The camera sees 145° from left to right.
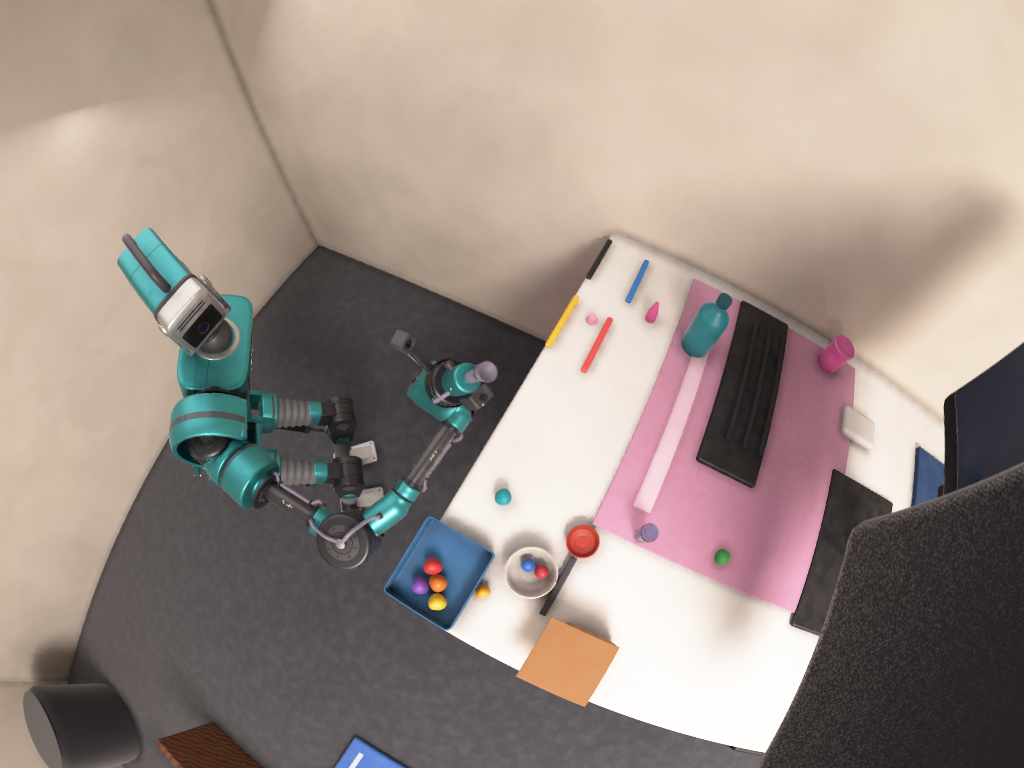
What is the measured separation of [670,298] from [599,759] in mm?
1662

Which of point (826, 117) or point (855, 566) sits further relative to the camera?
point (826, 117)

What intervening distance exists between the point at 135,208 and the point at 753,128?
2095 millimetres

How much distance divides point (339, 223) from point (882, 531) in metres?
2.316

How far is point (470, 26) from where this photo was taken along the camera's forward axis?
714 mm

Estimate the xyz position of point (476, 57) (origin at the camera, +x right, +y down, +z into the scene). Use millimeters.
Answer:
(-90, -831, 793)

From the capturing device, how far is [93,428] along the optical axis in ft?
3.794

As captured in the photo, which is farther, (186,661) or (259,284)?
(259,284)

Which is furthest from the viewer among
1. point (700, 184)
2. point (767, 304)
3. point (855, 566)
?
point (767, 304)

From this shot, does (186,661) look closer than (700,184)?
No

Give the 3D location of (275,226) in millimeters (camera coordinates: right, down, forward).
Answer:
(-1273, -848, 1807)

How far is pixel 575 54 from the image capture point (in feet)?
2.256

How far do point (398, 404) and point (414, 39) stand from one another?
1.392 metres

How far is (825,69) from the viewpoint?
425 mm

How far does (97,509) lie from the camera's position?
123.3cm

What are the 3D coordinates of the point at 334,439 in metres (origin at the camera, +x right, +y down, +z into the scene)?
(-0.607, 0.190, 1.284)

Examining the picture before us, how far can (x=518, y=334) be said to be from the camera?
1.851 m

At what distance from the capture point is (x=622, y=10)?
1.795ft

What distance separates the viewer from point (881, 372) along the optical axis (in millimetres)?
881

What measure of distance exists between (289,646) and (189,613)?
604 mm

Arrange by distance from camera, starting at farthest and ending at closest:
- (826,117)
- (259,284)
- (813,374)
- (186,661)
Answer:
(259,284) → (186,661) → (813,374) → (826,117)

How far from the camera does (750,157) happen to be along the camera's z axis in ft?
2.259

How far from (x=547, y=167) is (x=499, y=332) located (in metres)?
0.928
